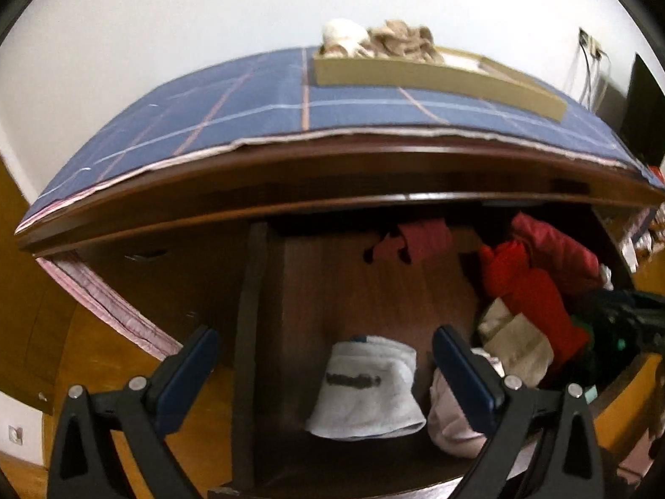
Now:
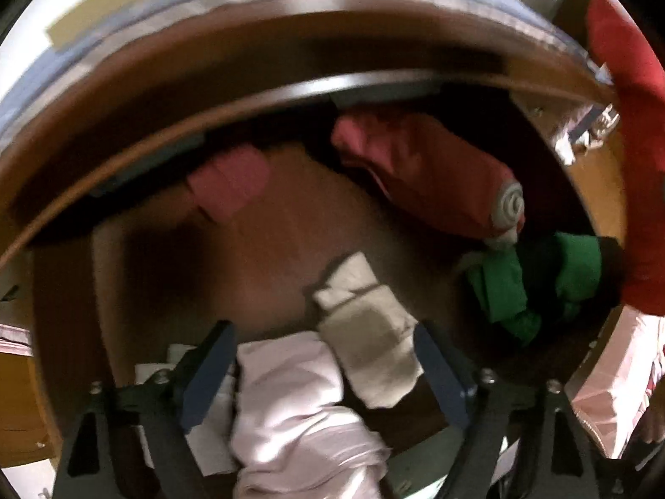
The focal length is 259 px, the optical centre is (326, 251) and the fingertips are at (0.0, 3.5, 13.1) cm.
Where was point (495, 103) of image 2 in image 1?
[581, 214]
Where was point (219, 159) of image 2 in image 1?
[426, 220]
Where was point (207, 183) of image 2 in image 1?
[412, 233]
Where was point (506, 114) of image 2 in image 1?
[589, 223]
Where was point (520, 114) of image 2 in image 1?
[598, 221]
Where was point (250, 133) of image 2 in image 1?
[446, 210]
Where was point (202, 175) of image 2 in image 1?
[409, 227]
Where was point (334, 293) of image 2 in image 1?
[489, 322]
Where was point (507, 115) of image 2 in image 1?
[589, 224]
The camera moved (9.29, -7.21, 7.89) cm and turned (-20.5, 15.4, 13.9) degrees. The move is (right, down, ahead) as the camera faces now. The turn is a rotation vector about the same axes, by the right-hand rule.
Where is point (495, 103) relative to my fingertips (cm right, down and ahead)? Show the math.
In image 1: (581, 214)
Lens distortion: large, but it has little effect on this depth
With the camera's turn undone = (581, 214) rotated by (20.5, -15.4, -13.9) degrees = (471, 76)
Shift in y = 76 - 103 = -27 px
Pixels from centre = 76 - 251 = -175 px
Depth = (focal length * move down - pixels from centre * move ahead) / shift = (259 * (-7.21) - (-175) * 7.89) / (-27) = (-1867.39 - (-1380.75)) / (-27) = -486.64 / (-27) = 18.0 cm
Right of the camera ≈ 16.3 cm
Down from the camera ≈ -14.3 cm
Offset = (right, down, depth) - fingertips = (16.3, -14.3, 18.0) - (0.0, 3.5, 13.1) = (16.3, -17.8, 4.9) cm
Would closing now pinch that exact spot? no
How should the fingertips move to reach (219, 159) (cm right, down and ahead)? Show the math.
In image 1: (426, 220)
Lens distortion: too large to triangulate
Depth by eye ≈ 18.3 cm
Right of the camera ≈ -8.4 cm
Down from the camera ≈ -7.2 cm
Offset = (right, down, depth) - fingertips = (-8.4, -7.2, 18.3) - (0.0, 3.5, 13.1) = (-8.4, -10.7, 5.2) cm
Would closing now pinch that exact spot? no
